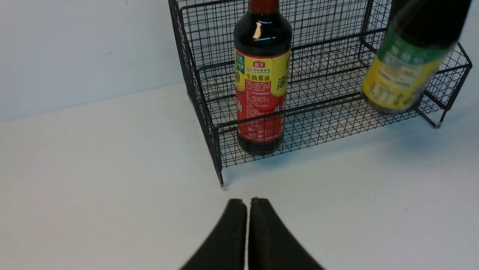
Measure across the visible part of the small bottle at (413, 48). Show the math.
True span ≈ 5.7 cm
Endpoints: (387, 31), (439, 65)
Span in the image = √((439 − 387)² + (65 − 31)²) = 62 px
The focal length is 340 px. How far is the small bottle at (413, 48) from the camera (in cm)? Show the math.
Distance from the camera = focal length × true span ÷ span in the image = 340 × 5.7 ÷ 62 = 31.3 cm
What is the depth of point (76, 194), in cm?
46.9
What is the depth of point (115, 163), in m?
0.510
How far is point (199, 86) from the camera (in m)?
0.397
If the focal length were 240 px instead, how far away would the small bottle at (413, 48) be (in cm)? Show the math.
Distance from the camera = focal length × true span ÷ span in the image = 240 × 5.7 ÷ 62 = 22.1 cm
